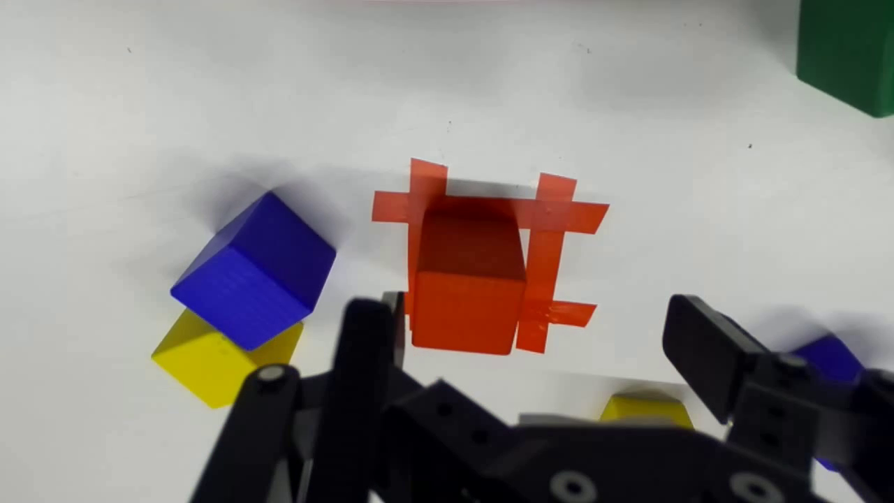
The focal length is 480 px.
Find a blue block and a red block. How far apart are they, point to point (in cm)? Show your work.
Blue block: pixel (249, 285), depth ≈ 21.9 cm
Red block: pixel (470, 270), depth ≈ 20.7 cm
Gap across the image ≈ 10.1 cm
Depth gap = 21.9 − 20.7 = 1.2 cm
Distance = √(gap across the image² + depth gap²) = √(10.1² + 1.2²) = 10.2 cm
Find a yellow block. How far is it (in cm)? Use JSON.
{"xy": [206, 362], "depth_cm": 25.0}
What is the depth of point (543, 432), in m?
0.086
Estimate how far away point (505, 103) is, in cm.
21.4
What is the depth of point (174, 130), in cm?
23.0
